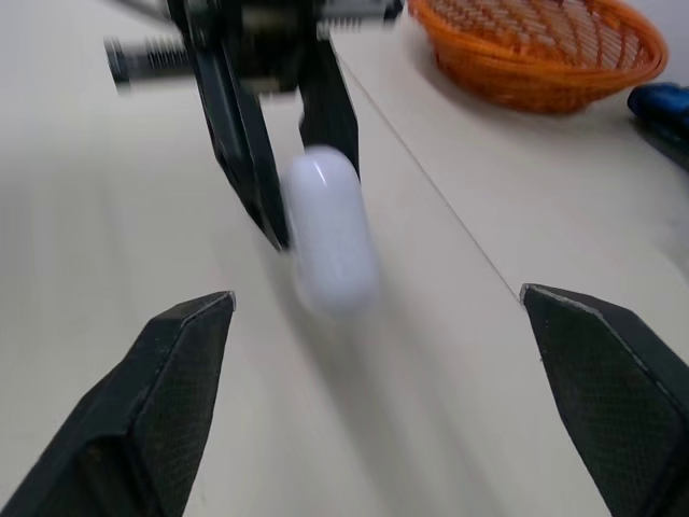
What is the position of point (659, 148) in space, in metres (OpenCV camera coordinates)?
(0.329, -0.119, 0.438)

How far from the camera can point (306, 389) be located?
0.737 ft

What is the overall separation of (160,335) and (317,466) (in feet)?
0.514

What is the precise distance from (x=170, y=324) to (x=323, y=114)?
0.109 m

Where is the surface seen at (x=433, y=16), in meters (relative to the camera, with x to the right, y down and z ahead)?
(0.082, -0.234, 0.399)

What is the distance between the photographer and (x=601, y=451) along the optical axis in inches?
2.87

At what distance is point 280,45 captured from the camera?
0.149 metres

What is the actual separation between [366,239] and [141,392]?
7.5 centimetres

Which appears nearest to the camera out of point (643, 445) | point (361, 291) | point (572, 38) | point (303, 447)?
point (643, 445)

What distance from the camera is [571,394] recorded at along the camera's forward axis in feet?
0.271

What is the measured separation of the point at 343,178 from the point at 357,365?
0.142 meters

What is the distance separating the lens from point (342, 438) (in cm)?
21.2

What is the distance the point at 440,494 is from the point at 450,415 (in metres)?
0.041

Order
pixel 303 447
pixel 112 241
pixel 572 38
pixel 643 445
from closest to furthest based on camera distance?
pixel 643 445 → pixel 303 447 → pixel 112 241 → pixel 572 38

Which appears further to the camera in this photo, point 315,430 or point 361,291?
point 315,430

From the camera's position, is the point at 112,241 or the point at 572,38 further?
the point at 572,38

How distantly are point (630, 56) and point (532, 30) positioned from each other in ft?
0.393

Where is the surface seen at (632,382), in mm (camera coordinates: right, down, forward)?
(45, 19, 65)

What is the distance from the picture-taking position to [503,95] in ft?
1.377

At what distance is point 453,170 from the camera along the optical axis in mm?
363

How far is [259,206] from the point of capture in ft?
0.407

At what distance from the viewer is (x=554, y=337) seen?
0.089m
